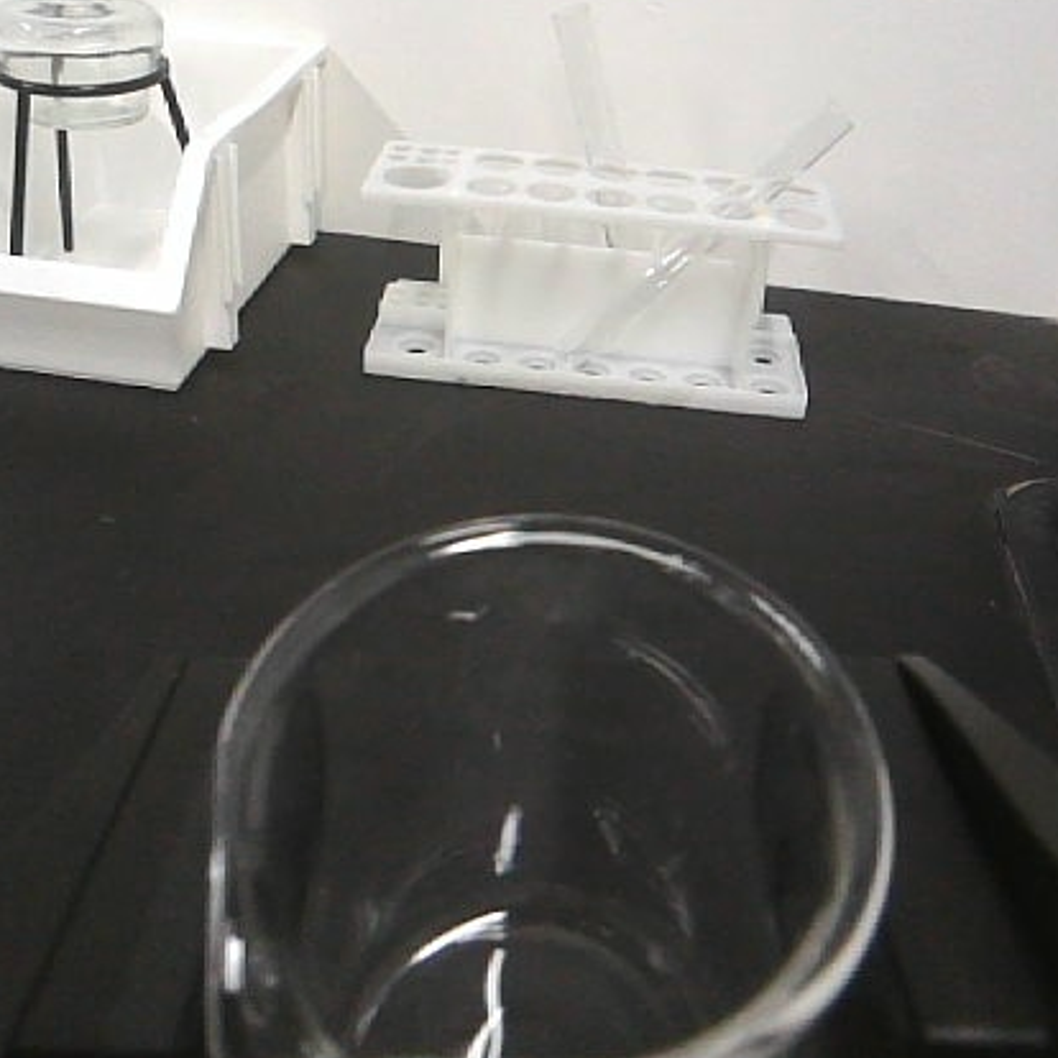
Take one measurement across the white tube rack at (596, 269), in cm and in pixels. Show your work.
Physical span ~ 11.2 cm
Opposite edges: (583, 394), (608, 165)
Span in pixels = sqrt((608 - 583)**2 + (394 - 165)**2) = 230 px
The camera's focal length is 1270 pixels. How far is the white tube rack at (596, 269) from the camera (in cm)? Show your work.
Depth = focal length * physical span / span in pixels = 1270 * 11.2 / 230 = 61.8 cm
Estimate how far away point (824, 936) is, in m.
0.085
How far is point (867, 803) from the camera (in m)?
0.096
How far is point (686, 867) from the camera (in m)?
0.127
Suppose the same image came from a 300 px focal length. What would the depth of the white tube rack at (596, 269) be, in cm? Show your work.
Depth = focal length * physical span / span in pixels = 300 * 11.2 / 230 = 14.6 cm
